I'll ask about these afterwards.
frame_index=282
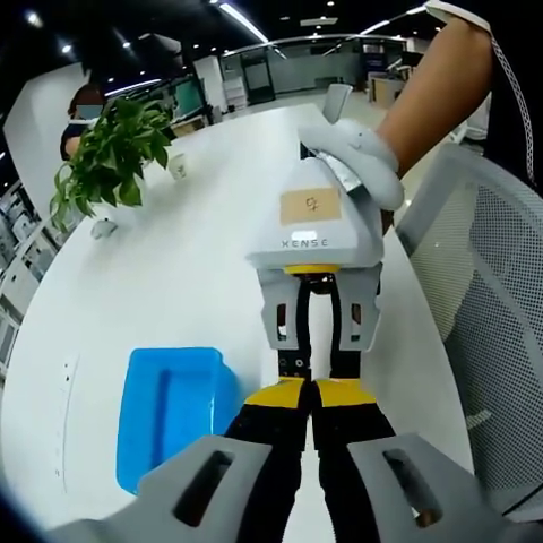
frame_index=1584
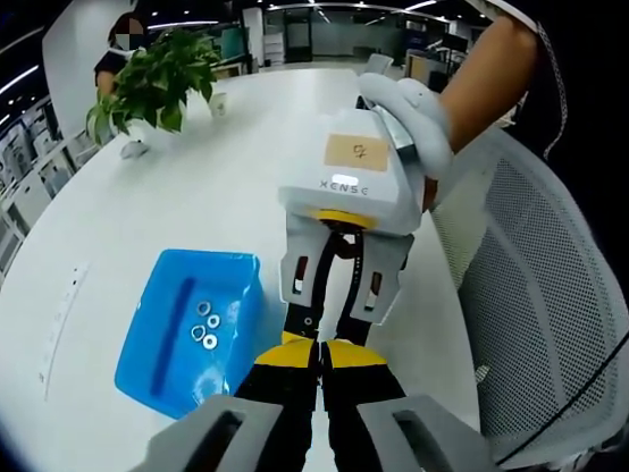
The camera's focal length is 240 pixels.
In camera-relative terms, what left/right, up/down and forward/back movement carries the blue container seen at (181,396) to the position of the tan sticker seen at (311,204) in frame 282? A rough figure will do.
14 centimeters to the right, 17 centimeters up and 10 centimeters back

